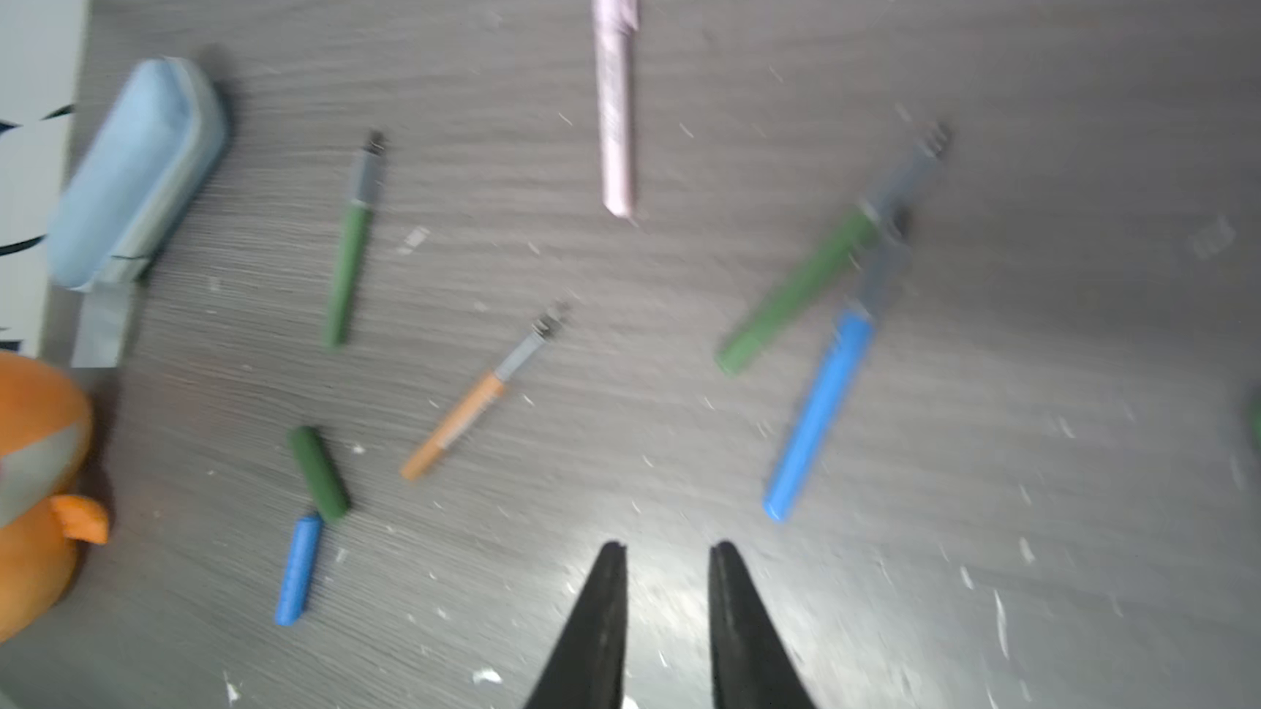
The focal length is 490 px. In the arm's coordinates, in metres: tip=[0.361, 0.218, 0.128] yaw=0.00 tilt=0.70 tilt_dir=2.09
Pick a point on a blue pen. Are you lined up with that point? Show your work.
Blue pen: at (821, 418)
Going straight down, the gripper lands at: (784, 458)
Gap right in the picture ≈ 0.015 m
Gap up in the picture ≈ 0.015 m
Picture right, in the arm's axes = (cos(yaw), sin(yaw)) = (cos(0.00), sin(0.00)) = (1.000, 0.000)
Picture up, in the arm's axes = (-sin(yaw), cos(yaw)) = (0.000, 1.000)
Move = gap right × picture right + gap up × picture up = 0.015 × (1.000, 0.000) + 0.015 × (0.000, 1.000) = (0.015, 0.015) m
New position = tip + move = (0.361, 0.218) + (0.015, 0.015) = (0.376, 0.233) m
Length of the move = √(0.015² + 0.015²) = 0.021 m
Lined up (within 0.02 m)? 0.021 ≥ 0.02, so no
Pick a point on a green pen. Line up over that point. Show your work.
Green pen: at (799, 290)
Going straight down, the gripper lands at: (784, 458)
Gap right in the picture ≈ 0.007 m
Gap up in the picture ≈ 0.062 m
Picture right, in the arm's axes = (cos(yaw), sin(yaw)) = (cos(0.00), sin(0.00)) = (1.000, 0.000)
Picture up, in the arm's axes = (-sin(yaw), cos(yaw)) = (0.000, 1.000)
Move = gap right × picture right + gap up × picture up = 0.007 × (1.000, 0.000) + 0.062 × (0.000, 1.000) = (0.007, 0.062) m
New position = tip + move = (0.361, 0.218) + (0.007, 0.062) = (0.368, 0.280) m
Length of the move = √(0.007² + 0.062²) = 0.062 m
Lined up before the move (within 0.02 m)? 0.062 ≥ 0.02, so no
